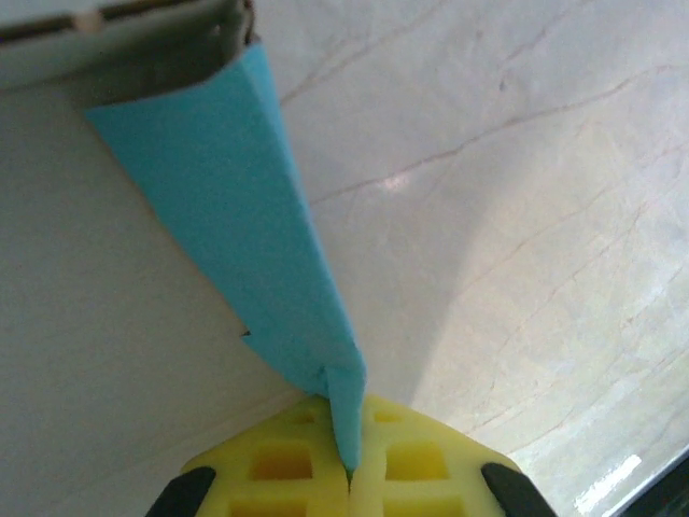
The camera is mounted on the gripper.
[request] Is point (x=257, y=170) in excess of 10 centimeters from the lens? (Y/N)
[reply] N
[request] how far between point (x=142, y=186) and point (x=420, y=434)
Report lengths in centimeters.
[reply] Approx. 6.0 centimeters
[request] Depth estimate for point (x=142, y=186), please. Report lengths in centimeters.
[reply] Approx. 6.2 centimeters
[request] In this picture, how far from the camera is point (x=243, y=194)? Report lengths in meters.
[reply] Approx. 0.065 meters
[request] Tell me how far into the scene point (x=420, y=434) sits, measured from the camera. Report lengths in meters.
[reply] Approx. 0.073 meters
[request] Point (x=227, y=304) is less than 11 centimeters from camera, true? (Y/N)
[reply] Y
